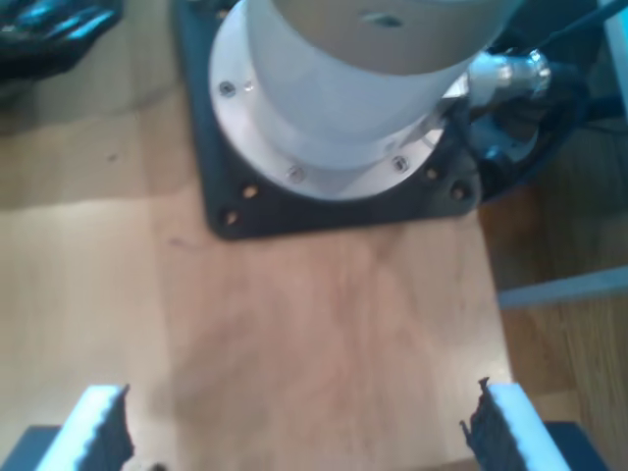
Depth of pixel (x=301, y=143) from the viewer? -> 25 centimeters.
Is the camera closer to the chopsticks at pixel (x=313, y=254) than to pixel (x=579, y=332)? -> I can't spot any chopsticks.
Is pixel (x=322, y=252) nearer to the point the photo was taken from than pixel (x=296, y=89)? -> No.
